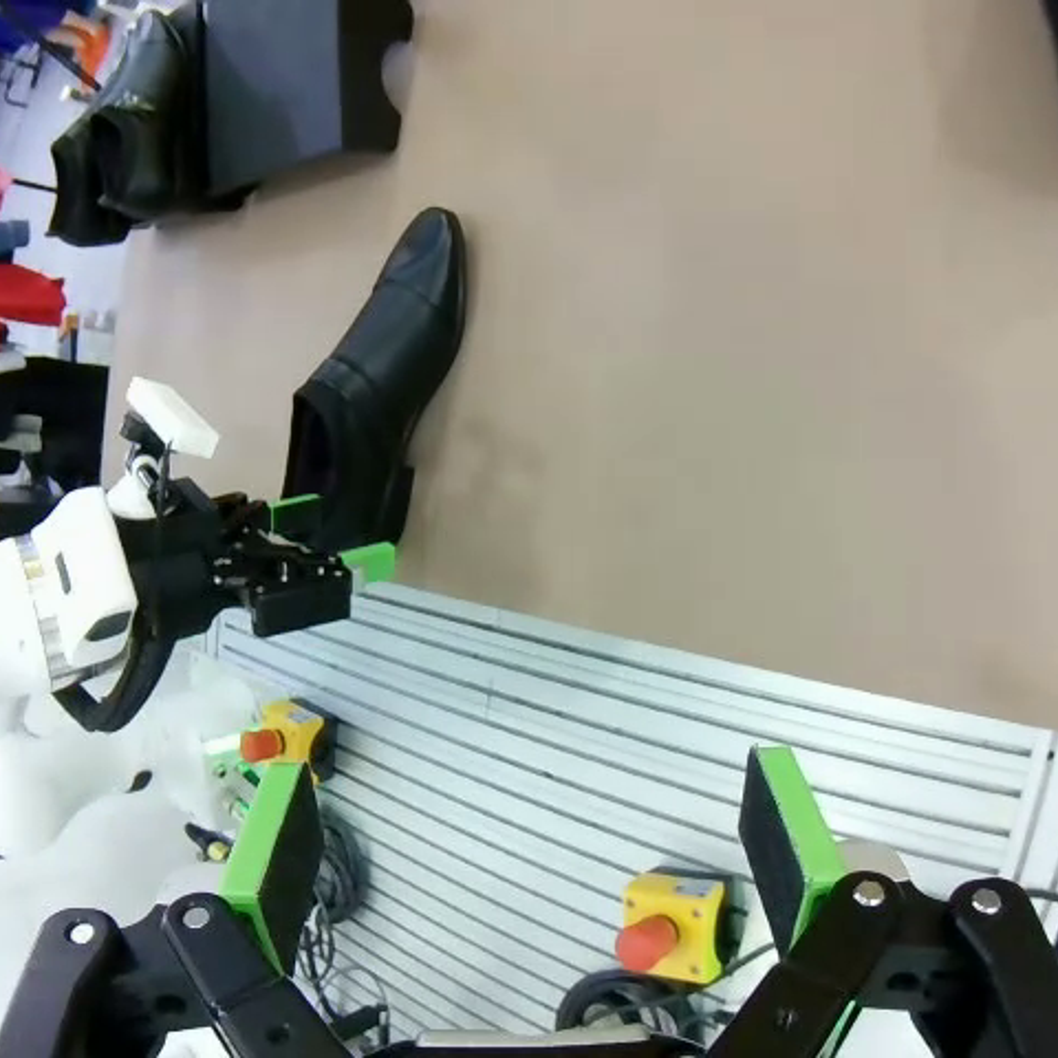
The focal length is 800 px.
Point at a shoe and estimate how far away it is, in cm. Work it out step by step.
Position in the image: (358, 406)
Edge pixels: (323, 361), (432, 395)
Size in the image = √((432 − 323)² + (395 − 361)²) = 114 px
Real size ≈ 8.4 cm
Depth = focal length × real size / size in the image = 800 × 8.4 / 114 = 58.9 cm
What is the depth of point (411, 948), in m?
0.83
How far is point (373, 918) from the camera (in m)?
0.86
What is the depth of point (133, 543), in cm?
38.3
